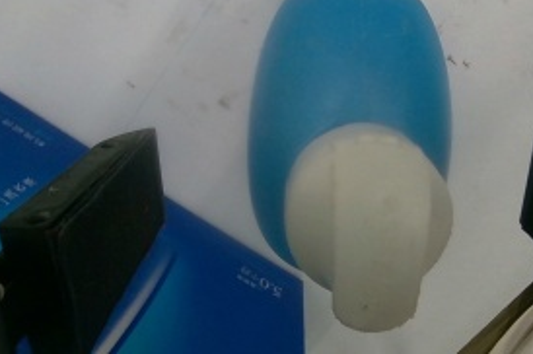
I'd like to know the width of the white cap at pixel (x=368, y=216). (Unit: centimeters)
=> About 3.2 cm.
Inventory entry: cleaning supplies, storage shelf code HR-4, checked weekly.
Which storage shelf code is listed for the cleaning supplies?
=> The listed storage shelf code is HR-4.
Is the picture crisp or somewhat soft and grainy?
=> Somewhat soft and grainy.
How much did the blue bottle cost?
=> Can't tell from the photo.
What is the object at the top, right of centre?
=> A bottle with a pump or cap.
